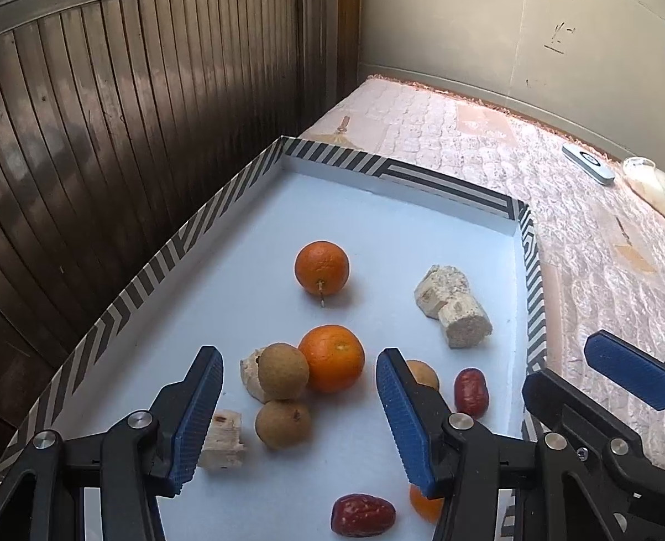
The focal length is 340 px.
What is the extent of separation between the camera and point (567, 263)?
257 millimetres

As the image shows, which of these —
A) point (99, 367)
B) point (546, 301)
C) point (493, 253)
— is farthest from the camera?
point (493, 253)

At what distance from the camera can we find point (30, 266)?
192 millimetres

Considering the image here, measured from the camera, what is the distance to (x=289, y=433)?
13.5 cm

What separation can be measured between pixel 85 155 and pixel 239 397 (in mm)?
237

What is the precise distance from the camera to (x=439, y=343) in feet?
0.637

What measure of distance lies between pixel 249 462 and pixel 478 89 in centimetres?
84.3

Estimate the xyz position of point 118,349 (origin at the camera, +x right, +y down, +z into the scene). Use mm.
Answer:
(-119, 45, 160)

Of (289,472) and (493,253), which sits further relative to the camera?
(493,253)

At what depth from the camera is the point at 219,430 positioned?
124 mm

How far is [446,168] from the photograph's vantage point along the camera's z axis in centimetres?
34.4

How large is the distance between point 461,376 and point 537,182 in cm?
30.0

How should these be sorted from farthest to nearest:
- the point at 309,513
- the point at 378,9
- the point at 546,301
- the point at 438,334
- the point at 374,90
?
the point at 378,9 > the point at 374,90 > the point at 546,301 > the point at 438,334 > the point at 309,513

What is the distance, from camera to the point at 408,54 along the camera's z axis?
0.678 metres

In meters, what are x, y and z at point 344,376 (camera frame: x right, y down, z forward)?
(0.006, 0.050, 0.155)

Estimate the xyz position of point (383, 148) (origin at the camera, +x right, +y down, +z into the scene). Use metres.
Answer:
(0.059, -0.135, 0.361)

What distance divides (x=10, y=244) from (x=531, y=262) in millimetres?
381

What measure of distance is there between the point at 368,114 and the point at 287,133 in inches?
8.81

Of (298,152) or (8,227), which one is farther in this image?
(298,152)

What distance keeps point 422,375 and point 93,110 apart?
311 mm

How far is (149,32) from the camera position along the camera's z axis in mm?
232

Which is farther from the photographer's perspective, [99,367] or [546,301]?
[546,301]

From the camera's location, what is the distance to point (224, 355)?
0.586ft
